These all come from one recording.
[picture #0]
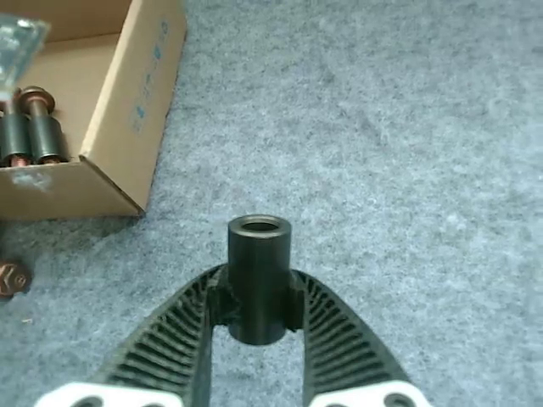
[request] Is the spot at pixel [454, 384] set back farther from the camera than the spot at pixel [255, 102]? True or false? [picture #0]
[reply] false
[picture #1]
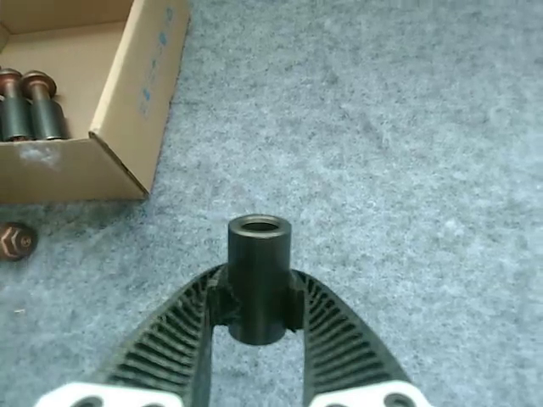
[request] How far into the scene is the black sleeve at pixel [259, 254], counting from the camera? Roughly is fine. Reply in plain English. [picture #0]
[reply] It's about 4in away.
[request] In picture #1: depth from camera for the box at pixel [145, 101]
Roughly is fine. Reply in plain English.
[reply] Looks like 8in.
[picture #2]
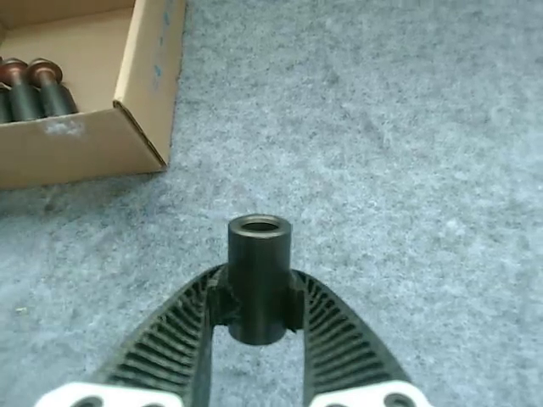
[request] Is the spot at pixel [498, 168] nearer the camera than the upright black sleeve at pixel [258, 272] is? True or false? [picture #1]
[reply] false
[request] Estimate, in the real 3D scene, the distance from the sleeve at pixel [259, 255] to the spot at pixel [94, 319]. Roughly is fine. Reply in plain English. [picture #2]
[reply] Best guess: 5in.
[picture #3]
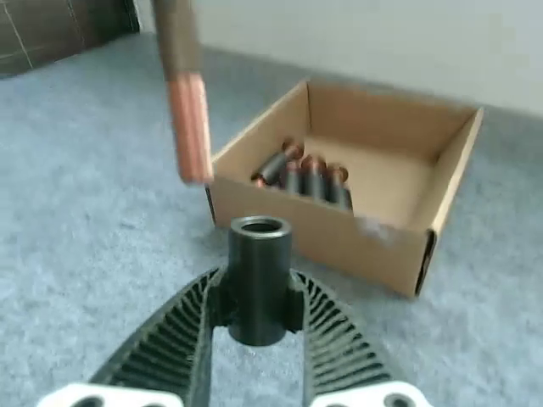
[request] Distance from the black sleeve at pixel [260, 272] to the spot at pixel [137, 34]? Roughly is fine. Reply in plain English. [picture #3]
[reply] approx 28in
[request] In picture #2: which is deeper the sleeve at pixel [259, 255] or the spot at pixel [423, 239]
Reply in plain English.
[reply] The spot at pixel [423, 239] is more distant.
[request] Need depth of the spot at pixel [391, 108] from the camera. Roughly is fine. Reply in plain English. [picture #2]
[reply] Looks like 8in.
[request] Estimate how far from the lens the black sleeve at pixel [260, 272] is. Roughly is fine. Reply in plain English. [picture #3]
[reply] I'd say 4in.
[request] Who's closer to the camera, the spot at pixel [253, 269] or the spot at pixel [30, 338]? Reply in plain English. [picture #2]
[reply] The spot at pixel [253, 269] is closer to the camera.
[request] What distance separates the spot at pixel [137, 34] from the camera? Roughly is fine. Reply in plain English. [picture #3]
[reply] Close to 27in.
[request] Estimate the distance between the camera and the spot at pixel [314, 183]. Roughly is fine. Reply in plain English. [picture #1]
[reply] About 8in from the camera.
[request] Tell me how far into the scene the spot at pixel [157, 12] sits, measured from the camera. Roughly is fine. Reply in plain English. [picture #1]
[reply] It's roughly 9in from the lens.
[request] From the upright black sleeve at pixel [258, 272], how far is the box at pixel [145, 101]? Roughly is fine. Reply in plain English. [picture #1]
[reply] Best guess: 5in.
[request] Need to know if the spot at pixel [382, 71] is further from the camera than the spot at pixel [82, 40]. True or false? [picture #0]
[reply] false
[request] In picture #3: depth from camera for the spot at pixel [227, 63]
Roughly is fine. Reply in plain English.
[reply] Roughly 21in.
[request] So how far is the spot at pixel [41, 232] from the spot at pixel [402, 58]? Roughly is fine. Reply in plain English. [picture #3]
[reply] Estimated: 15in.
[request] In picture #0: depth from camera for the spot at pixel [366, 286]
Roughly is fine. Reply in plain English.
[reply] 7in or so.
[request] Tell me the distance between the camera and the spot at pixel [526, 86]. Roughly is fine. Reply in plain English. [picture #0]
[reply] Maybe 8in.
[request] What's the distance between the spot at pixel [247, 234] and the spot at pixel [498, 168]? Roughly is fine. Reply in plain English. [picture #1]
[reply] My estimate is 6in.
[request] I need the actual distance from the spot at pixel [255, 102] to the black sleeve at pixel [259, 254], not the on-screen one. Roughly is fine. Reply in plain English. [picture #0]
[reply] My estimate is 6in.
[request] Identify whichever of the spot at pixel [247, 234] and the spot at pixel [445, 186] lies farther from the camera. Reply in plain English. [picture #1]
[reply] The spot at pixel [445, 186] is farther.
